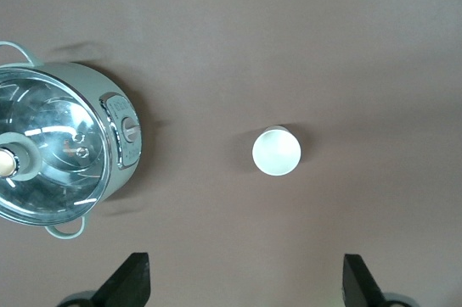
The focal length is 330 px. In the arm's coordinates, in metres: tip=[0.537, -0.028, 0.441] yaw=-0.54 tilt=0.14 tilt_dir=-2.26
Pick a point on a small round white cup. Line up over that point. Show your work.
Small round white cup: at (276, 148)
Going straight down, the gripper lands at: (264, 133)
Offset right in the image ≈ 0.017 m
Offset up in the image ≈ -0.023 m
Image right, in the arm's axes = (cos(yaw), sin(yaw)) = (cos(-0.54), sin(-0.54)) = (0.858, -0.514)
Image up, in the arm's axes = (-sin(yaw), cos(yaw)) = (0.514, 0.858)
Move = offset right * image right + offset up * image up = 0.017 * (0.858, -0.514) + (-0.023) * (0.514, 0.858) = (0.003, -0.028) m
Target = tip + move = (0.537, -0.028) + (0.003, -0.028) = (0.540, -0.056) m
Distance to move = sqrt(0.003^2 + (-0.028)^2) = 0.028 m
Lined up to begin with (within 0.02 m)? 0.028 >= 0.02, so no
